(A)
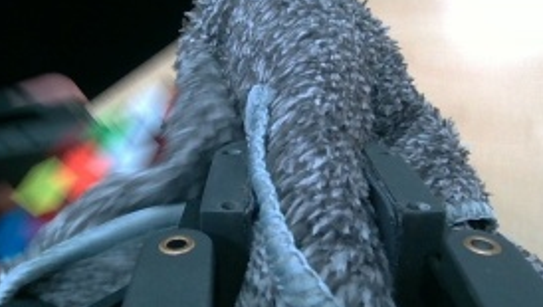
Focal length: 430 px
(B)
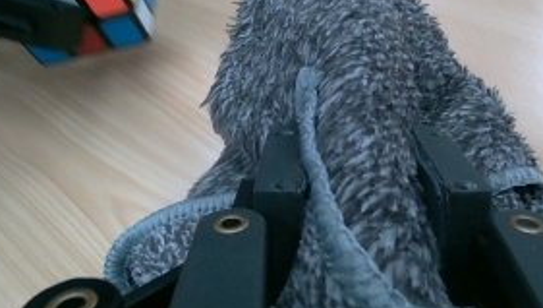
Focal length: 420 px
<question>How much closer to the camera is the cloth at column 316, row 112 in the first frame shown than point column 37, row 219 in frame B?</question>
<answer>108 mm</answer>
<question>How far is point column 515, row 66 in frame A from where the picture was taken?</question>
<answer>roughly 309 mm</answer>
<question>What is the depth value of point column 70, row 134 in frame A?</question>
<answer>roughly 171 mm</answer>
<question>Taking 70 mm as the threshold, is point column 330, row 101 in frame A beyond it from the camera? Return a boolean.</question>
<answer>true</answer>
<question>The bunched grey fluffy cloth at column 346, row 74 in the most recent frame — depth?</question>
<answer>roughly 91 mm</answer>
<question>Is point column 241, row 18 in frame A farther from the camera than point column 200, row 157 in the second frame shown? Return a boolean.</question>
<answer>false</answer>
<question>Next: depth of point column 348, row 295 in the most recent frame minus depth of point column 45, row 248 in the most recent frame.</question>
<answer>roughly -120 mm</answer>
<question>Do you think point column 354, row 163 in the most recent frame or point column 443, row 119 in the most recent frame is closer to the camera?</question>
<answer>point column 354, row 163 in the most recent frame</answer>
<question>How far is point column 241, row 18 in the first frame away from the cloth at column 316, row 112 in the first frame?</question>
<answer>roughly 53 mm</answer>
